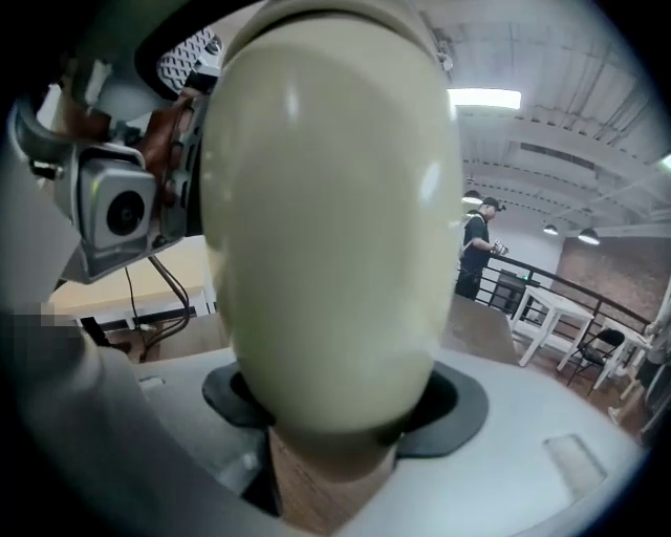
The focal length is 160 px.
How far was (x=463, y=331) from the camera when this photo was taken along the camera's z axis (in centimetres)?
48.3
